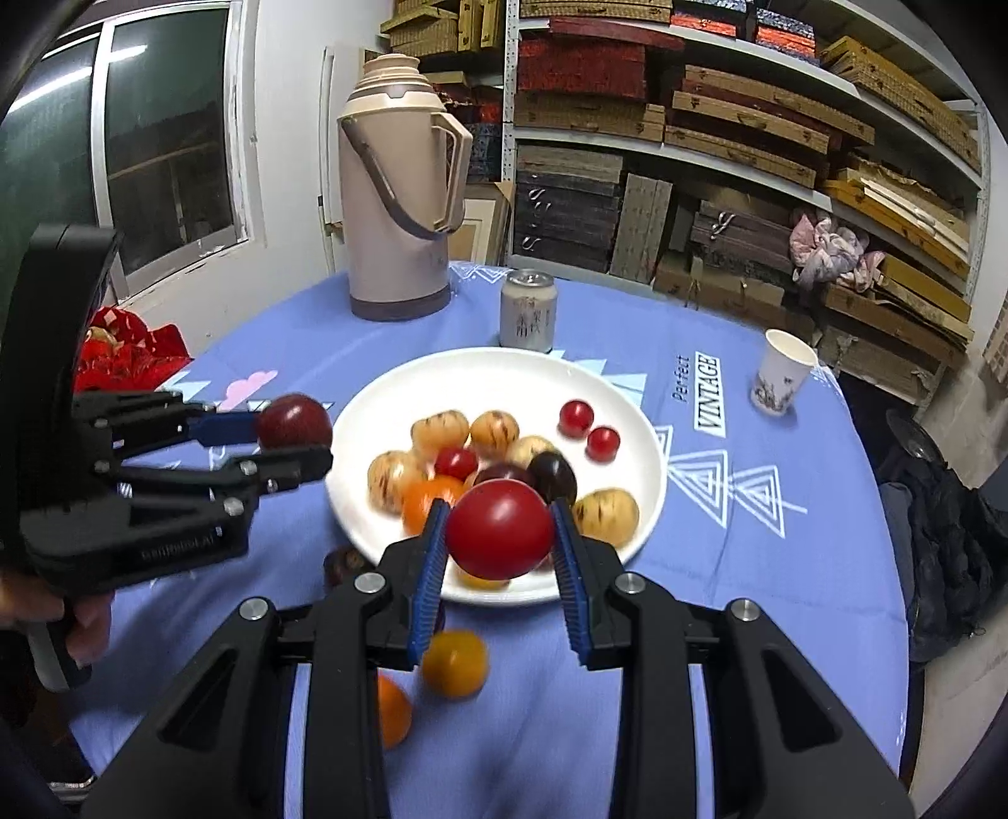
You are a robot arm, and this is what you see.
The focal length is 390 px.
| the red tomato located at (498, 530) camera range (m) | 0.100 |
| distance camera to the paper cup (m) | 0.324 |
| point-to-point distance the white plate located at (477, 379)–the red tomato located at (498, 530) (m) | 0.284 |
